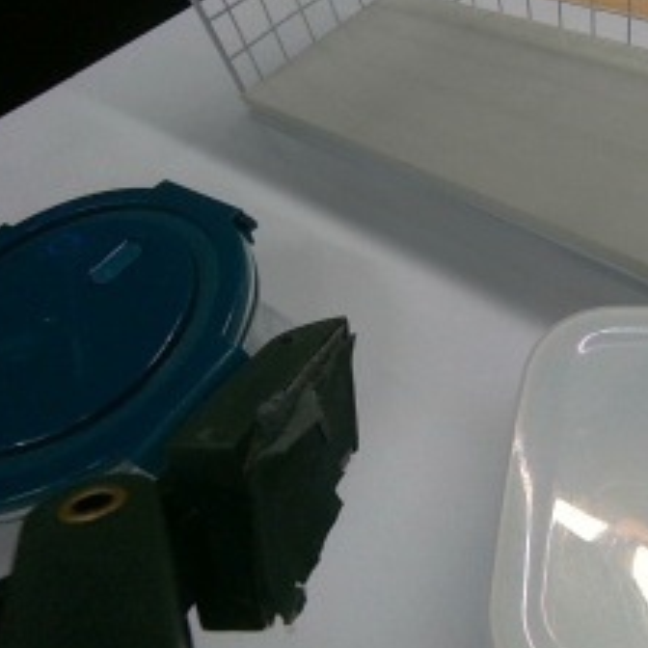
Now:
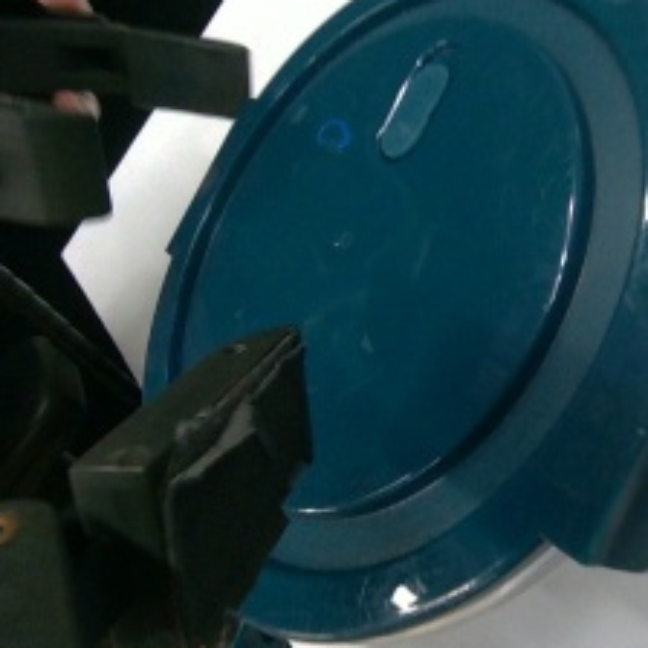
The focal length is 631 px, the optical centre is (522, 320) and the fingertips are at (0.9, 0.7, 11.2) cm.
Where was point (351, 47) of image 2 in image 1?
[84, 218]
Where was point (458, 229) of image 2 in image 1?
[122, 330]
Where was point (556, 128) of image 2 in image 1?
[183, 290]
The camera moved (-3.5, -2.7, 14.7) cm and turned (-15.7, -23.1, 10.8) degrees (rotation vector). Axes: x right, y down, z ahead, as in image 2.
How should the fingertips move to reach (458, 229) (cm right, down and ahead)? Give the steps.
Match in image 1: (122, 330)
Lens distortion: too large to triangulate
Depth by eye ≈ 11.0 cm
Right of the camera = (x - centre x) · depth / focal length = (458 - 522) · 11.0 / 631 = -1.1 cm
Down from the camera = (y - centre y) · depth / focal length = (229 - 320) · 11.0 / 631 = -1.6 cm
Offset = (right, down, depth) - fingertips = (-1.1, -1.6, 11.0) - (0.9, 0.7, 11.2) = (-2.0, -2.3, -0.2) cm
Between the fingers? no
